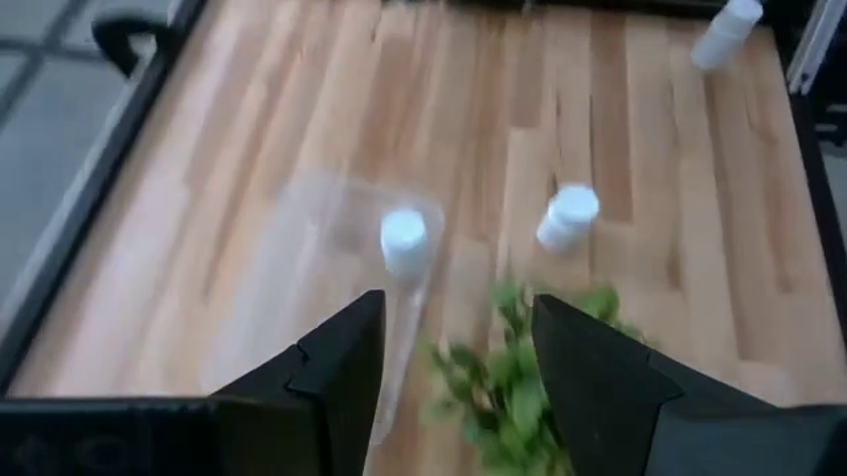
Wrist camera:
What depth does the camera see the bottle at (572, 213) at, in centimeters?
36.3 cm
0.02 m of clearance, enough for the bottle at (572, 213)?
No
